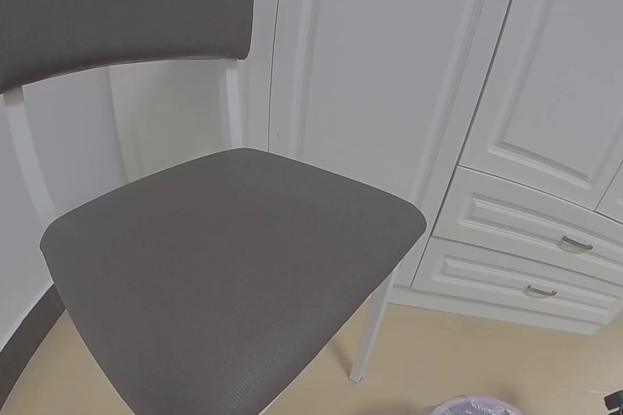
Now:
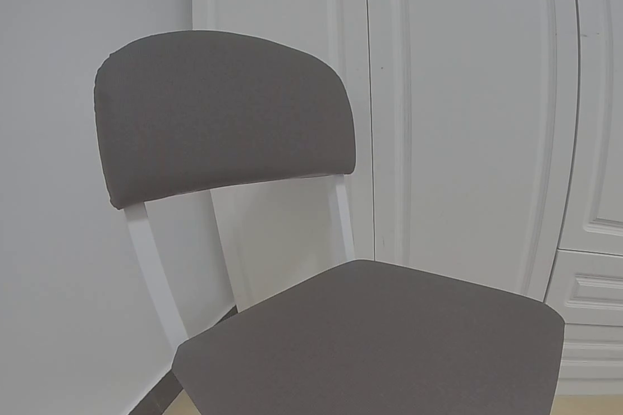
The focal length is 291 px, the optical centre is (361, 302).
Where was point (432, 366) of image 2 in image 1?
[262, 240]
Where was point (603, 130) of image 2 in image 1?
[526, 56]
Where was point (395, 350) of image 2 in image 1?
[234, 225]
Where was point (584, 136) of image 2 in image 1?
[504, 57]
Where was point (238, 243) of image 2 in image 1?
[134, 131]
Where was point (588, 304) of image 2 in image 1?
[483, 227]
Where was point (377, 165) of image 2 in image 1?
[278, 54]
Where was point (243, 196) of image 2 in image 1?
[141, 81]
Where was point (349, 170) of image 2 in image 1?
[243, 54]
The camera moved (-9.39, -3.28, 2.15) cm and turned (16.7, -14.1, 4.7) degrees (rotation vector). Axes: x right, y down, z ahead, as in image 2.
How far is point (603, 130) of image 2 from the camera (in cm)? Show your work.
Same point in image 1: (526, 56)
Lens distortion: too large to triangulate
Depth by eye ≈ 41.2 cm
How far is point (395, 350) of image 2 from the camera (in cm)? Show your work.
Same point in image 1: (234, 225)
Lens distortion: too large to triangulate
Depth by eye ≈ 29.2 cm
